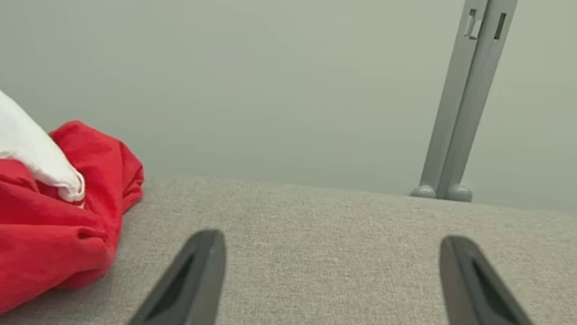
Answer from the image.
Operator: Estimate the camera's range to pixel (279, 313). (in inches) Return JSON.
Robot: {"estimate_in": 11.8}
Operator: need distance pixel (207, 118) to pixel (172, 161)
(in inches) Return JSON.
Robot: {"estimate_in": 3.1}
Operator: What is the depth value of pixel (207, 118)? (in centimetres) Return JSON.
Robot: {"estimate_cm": 70.7}
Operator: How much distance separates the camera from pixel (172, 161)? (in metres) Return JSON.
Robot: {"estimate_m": 0.729}
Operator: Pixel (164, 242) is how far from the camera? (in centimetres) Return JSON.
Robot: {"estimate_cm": 35.1}
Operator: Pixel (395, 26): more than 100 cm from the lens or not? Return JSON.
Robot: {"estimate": false}
